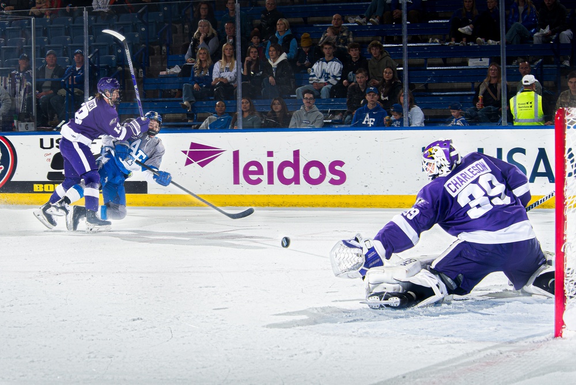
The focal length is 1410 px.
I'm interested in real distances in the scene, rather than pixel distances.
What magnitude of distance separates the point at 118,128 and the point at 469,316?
7.99 m

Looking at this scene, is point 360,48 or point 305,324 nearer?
point 305,324

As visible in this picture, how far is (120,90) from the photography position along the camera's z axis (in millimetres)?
18281

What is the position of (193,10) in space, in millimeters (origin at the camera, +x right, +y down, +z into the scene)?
(-1229, -2357, 18312)

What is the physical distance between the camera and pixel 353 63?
1736 centimetres

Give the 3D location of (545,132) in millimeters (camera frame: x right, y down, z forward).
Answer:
(2935, -679, 16078)

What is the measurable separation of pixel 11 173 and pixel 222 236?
259 inches

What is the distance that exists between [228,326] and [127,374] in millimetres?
1417

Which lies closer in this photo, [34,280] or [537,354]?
[537,354]

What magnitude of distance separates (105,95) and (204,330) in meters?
8.20

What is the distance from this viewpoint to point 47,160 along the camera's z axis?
18859 mm

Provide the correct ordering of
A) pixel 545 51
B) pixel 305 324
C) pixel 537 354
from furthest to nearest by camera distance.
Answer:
1. pixel 545 51
2. pixel 305 324
3. pixel 537 354

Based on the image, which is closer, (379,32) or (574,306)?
(574,306)

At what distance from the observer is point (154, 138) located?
1611 cm

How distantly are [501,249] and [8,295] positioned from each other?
9.66 feet

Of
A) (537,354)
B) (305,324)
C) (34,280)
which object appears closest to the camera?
(537,354)

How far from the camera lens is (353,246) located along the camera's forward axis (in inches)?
280

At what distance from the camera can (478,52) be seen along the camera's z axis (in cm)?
1691

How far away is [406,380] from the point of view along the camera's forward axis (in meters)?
5.17

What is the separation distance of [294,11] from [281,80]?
3.89 feet

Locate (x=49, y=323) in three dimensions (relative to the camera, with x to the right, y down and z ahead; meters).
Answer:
(-1.17, 0.64, 6.90)

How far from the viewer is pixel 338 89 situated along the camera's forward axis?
1730 centimetres

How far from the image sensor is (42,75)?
18.8 metres
